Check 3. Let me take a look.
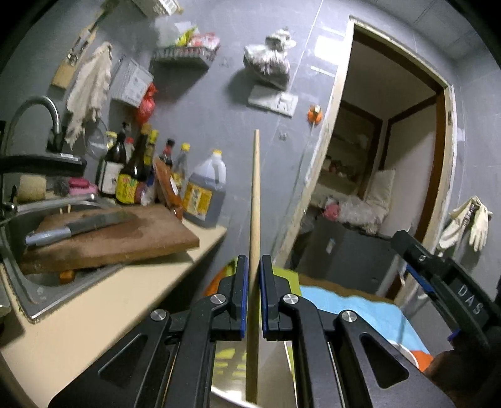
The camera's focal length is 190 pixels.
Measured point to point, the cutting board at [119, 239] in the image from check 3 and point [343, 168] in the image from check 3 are 202 centimetres apart.
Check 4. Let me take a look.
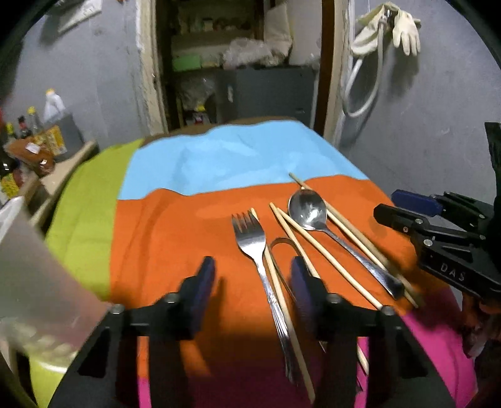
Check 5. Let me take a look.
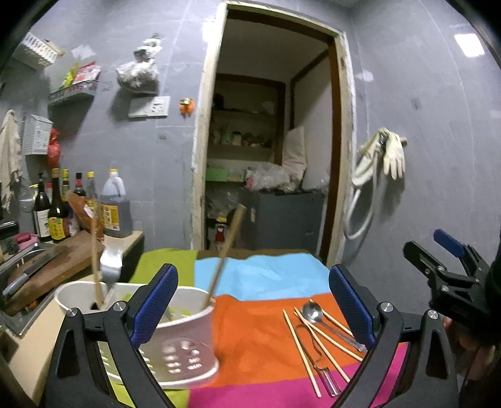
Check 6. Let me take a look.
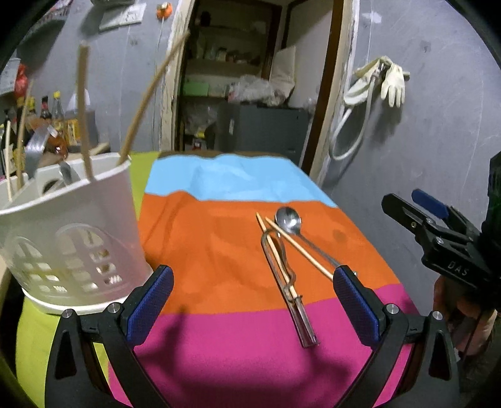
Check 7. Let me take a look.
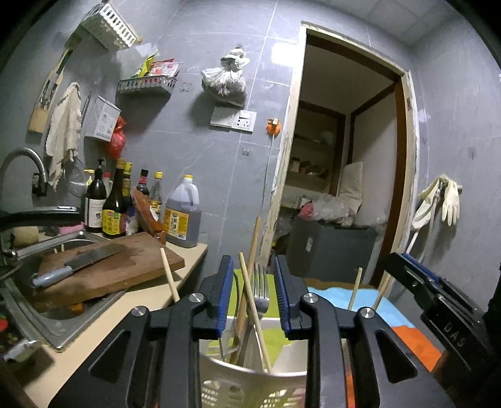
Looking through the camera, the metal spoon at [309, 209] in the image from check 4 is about 19 centimetres away.
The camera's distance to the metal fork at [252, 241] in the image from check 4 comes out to 16 centimetres.
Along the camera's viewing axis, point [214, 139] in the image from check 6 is 153 centimetres out.
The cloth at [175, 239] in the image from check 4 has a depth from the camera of 17 centimetres.
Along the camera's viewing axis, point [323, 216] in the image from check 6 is 31 centimetres out.
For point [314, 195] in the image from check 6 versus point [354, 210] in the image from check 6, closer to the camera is point [314, 195] in the image from check 6.
